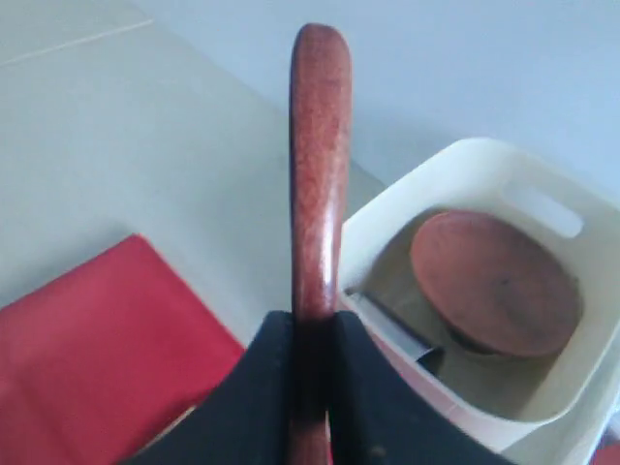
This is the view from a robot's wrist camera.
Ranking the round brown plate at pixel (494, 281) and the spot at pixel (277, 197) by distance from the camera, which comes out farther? spot at pixel (277, 197)
